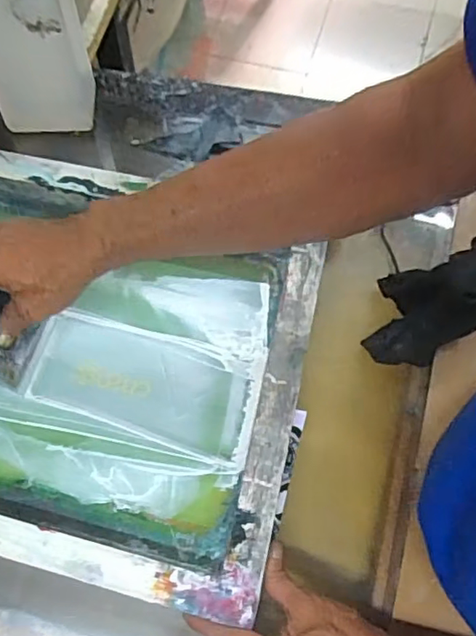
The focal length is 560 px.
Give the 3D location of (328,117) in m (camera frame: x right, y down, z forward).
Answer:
(0.055, -0.121, 0.405)

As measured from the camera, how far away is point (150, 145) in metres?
0.637

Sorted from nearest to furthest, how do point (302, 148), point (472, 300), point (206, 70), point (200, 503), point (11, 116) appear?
point (302, 148) → point (200, 503) → point (472, 300) → point (11, 116) → point (206, 70)

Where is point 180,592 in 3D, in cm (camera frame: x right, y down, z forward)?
(-4.3, 20.8, 38.8)

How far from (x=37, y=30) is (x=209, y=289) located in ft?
0.872

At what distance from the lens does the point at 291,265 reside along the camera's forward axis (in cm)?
51.8

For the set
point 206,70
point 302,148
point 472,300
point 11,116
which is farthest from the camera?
point 206,70

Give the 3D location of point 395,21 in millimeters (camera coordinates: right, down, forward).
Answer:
(441, -816, 1897)

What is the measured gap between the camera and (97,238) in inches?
16.06

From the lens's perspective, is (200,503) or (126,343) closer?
(200,503)

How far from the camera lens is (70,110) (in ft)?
2.012

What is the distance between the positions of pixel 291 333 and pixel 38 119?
360mm

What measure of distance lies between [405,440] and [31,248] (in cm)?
35.7

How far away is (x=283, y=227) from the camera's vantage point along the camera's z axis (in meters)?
0.414

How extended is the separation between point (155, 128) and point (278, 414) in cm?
35.5

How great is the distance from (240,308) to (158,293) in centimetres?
8.0

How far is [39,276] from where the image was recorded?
0.414 meters

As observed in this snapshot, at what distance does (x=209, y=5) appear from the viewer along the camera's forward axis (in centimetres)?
176.2

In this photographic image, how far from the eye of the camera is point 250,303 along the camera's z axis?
541 mm

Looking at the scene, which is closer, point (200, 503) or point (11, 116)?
point (200, 503)

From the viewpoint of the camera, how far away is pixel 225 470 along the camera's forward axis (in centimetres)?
46.7

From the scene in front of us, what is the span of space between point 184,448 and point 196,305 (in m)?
0.138

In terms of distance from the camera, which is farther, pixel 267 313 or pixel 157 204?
pixel 267 313
